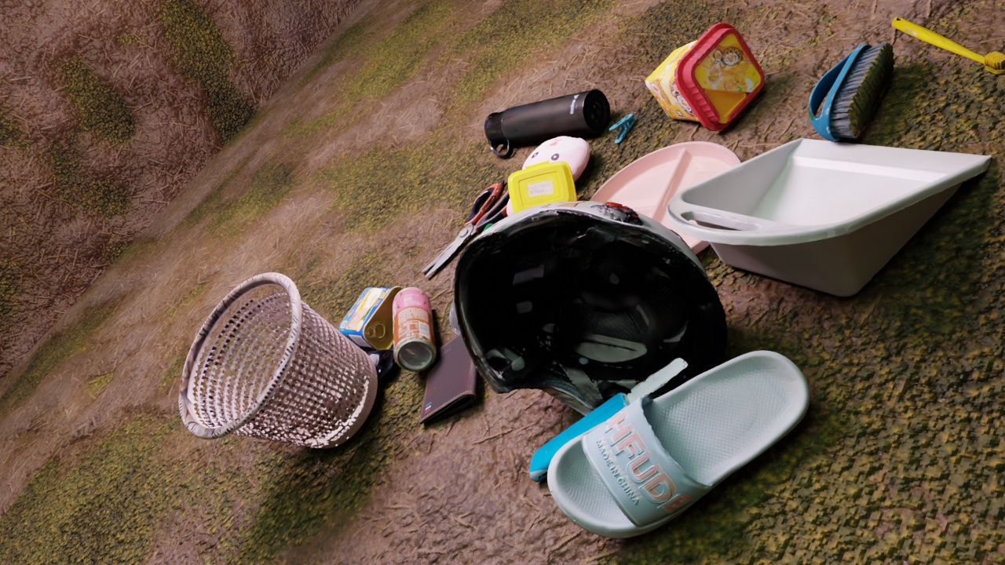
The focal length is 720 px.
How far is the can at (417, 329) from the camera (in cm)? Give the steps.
Opposite edges: (413, 287), (415, 371)
True size parallel to the image plane ≈ 12.1 cm
Size in the image = √((415 - 413)² + (371 - 287)²) = 84 px
Depth = focal length · true size / size in the image = 720 · 12.1 / 84 = 103.7 cm
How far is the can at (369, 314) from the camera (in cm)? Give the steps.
Opposite edges: (370, 287), (370, 349)
True size parallel to the image plane ≈ 9.6 cm
Size in the image = 349 - 287 = 62 px
Depth = focal length · true size / size in the image = 720 · 9.6 / 62 = 111.5 cm
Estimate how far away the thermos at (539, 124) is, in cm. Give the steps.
Opposite edges: (486, 138), (609, 108)
True size parallel to the image plane ≈ 21.7 cm
Size in the image = √((609 - 486)² + (138 - 108)²) = 127 px
Depth = focal length · true size / size in the image = 720 · 21.7 / 127 = 123.0 cm
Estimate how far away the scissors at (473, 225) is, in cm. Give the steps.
Opposite edges: (502, 183), (430, 279)
True size parallel to the image plane ≈ 20.0 cm
Size in the image = √((502 - 430)² + (279 - 183)²) = 120 px
Depth = focal length · true size / size in the image = 720 · 20.0 / 120 = 120.0 cm
